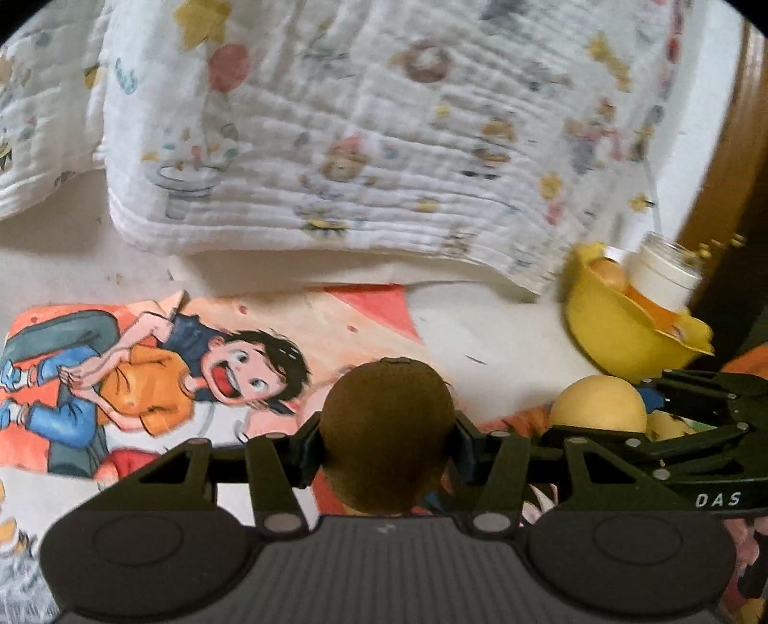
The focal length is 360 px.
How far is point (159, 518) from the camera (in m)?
0.05
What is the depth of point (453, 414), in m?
0.13
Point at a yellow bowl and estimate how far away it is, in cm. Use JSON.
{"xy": [612, 328], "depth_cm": 31.9}
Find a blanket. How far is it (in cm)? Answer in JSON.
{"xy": [475, 131], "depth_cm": 23.3}
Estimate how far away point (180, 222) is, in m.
0.15
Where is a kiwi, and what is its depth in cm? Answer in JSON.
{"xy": [388, 419], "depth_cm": 11.7}
